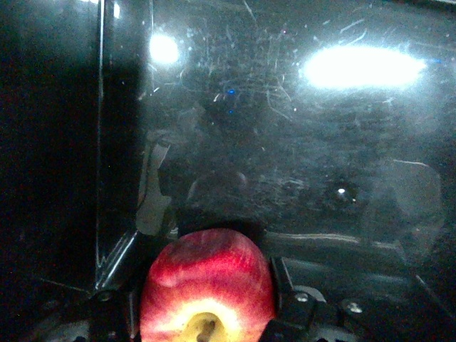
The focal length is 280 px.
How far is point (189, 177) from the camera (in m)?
0.169
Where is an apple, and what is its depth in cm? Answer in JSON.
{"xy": [208, 292], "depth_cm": 11.7}
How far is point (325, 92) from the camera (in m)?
0.149
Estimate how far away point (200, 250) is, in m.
0.132
